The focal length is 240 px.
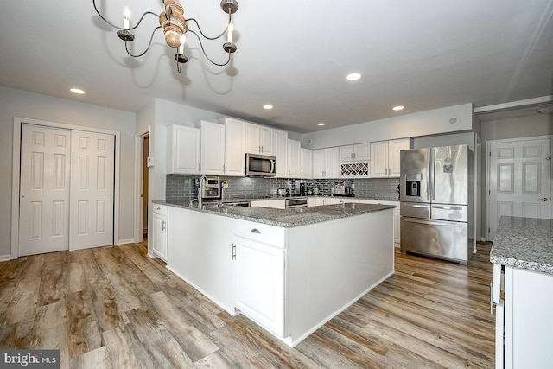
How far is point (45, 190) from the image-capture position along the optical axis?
12.5 ft

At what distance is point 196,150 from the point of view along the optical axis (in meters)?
3.87

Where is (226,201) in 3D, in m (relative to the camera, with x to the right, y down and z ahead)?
(-0.82, 0.29, 4.02)

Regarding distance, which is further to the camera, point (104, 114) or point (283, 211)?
point (104, 114)

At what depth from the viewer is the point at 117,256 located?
3762 mm

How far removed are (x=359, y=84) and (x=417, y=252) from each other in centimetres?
282

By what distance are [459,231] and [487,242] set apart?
1.94 meters

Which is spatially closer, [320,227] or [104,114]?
[320,227]

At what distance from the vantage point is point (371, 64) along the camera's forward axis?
2.59 metres

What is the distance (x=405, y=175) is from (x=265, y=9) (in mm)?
3428

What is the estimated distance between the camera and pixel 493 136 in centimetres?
477

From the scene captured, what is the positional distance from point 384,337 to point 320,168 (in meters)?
4.37

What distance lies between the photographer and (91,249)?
4117 mm

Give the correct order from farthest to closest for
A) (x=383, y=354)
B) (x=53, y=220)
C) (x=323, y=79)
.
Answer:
(x=53, y=220) > (x=323, y=79) > (x=383, y=354)

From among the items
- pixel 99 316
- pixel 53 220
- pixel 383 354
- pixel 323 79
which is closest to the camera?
pixel 383 354

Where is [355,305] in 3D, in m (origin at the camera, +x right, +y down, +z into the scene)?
(0.76, 1.17, 2.34)

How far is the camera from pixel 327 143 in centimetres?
572

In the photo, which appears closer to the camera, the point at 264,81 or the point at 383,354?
the point at 383,354

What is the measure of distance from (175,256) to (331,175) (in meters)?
3.82

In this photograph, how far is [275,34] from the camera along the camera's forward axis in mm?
2090

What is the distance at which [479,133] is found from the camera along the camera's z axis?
473 centimetres

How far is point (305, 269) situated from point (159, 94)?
10.7ft

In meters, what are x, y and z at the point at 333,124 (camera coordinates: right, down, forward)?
(1.23, -1.29, 5.19)
